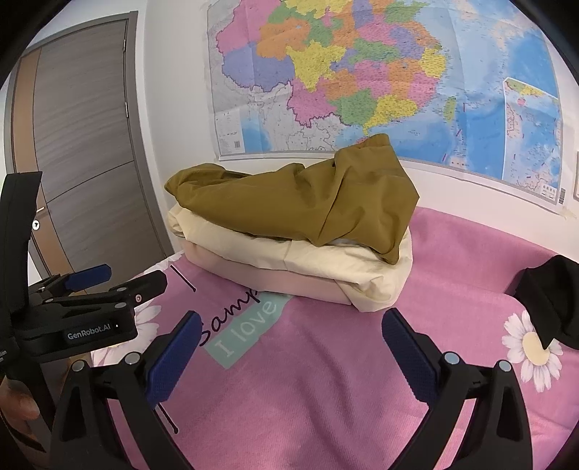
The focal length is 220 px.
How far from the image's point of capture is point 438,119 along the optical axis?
0.891 ft

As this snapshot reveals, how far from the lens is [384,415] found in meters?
0.142

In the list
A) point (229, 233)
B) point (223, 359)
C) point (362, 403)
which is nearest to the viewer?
point (362, 403)

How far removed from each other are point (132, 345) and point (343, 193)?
0.332 meters

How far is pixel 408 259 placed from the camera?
0.841ft

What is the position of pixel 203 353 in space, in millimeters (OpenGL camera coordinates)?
(-99, -118, -219)

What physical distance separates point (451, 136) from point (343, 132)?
0.704ft

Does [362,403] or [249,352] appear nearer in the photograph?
[362,403]

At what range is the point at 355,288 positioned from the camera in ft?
0.804

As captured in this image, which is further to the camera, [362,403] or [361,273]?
[361,273]

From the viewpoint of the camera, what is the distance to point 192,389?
0.584 feet

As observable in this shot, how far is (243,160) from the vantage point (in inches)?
23.65

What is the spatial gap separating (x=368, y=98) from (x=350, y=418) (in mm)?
476

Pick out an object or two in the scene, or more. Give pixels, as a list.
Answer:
- black garment (550,300)

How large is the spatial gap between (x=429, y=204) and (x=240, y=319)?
37.4 centimetres

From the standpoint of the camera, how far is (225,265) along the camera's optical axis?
1.058 ft

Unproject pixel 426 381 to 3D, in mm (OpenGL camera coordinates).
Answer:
(50, -49, -60)

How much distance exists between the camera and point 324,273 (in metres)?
0.247
